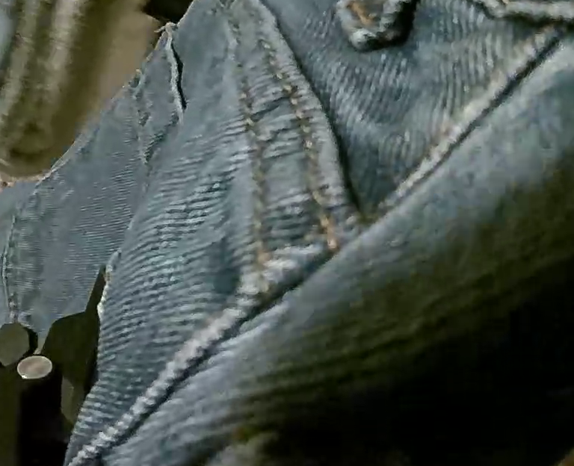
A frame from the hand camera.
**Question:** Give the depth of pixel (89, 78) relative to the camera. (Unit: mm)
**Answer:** Close to 393 mm.

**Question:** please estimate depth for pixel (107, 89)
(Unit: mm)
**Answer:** 411 mm or so.

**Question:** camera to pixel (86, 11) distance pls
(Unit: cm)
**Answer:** Somewhere near 34.1 cm.

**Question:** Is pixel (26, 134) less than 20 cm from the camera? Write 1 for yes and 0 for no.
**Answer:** 0

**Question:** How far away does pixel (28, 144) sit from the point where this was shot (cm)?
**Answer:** That's 40.3 cm.

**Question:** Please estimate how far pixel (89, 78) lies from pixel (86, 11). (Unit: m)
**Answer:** Around 0.070 m, point to point.

